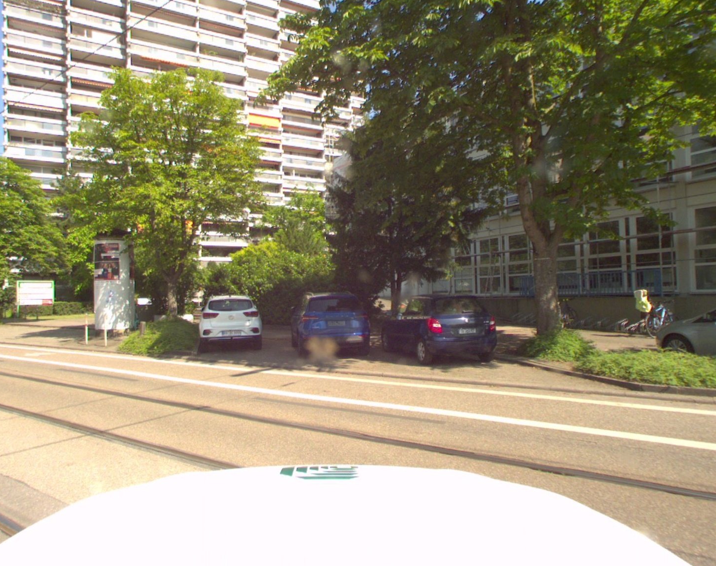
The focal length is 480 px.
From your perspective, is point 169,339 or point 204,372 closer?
point 204,372

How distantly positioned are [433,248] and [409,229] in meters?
1.41

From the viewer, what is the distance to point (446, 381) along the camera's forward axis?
8.73 metres

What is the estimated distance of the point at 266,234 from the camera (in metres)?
53.4

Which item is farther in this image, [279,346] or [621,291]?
[621,291]

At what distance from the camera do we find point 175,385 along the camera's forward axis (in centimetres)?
806

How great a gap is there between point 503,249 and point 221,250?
3980cm

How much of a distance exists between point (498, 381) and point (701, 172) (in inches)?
563

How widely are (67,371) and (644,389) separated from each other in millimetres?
10663

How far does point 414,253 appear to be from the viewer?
1968cm

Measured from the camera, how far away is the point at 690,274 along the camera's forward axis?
683 inches

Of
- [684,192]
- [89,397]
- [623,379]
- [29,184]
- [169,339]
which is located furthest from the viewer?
[29,184]

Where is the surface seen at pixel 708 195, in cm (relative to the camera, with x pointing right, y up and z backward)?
(1132, 280, -1689)

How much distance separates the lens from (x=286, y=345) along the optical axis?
1437cm

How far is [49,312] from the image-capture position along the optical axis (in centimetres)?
3691

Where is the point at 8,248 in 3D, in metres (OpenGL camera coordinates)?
(-19.93, 1.95, -25.42)

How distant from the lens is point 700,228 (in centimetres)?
1640

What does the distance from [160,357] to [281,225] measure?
144ft

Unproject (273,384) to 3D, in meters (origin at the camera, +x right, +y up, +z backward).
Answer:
(-1.53, -1.76, -8.36)

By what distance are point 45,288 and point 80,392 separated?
36.7 m

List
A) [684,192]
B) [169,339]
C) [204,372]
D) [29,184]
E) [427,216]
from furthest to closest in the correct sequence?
[29,184]
[684,192]
[427,216]
[169,339]
[204,372]

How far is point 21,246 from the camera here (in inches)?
1032

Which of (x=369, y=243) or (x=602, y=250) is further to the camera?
(x=602, y=250)
